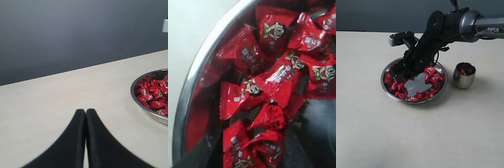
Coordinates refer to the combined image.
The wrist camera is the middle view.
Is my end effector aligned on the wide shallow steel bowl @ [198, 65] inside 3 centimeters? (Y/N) N
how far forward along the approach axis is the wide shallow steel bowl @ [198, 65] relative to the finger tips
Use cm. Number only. 5.8
